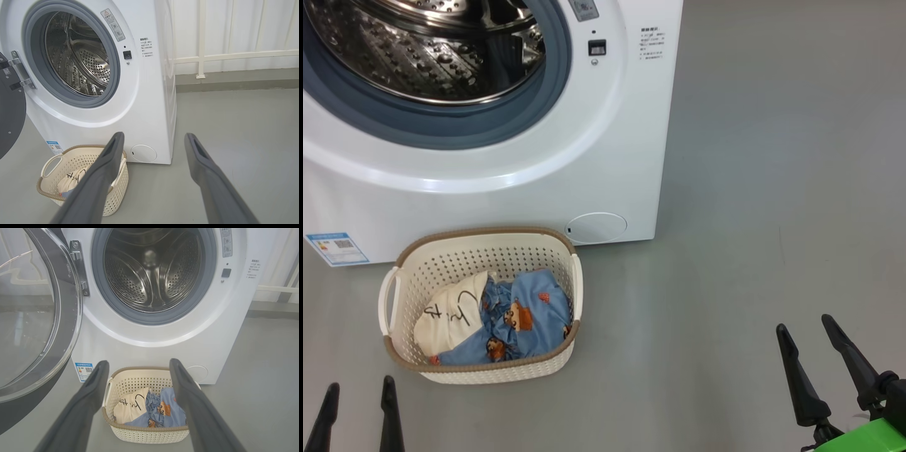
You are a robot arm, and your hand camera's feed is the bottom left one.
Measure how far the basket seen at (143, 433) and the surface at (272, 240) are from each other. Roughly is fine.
about 22 inches
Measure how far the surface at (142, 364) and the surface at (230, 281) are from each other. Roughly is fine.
about 15 inches
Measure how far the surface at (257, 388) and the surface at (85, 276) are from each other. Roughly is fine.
about 31 inches
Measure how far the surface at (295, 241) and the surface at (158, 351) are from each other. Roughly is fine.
about 56 inches
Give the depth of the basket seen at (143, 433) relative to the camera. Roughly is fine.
about 16 inches
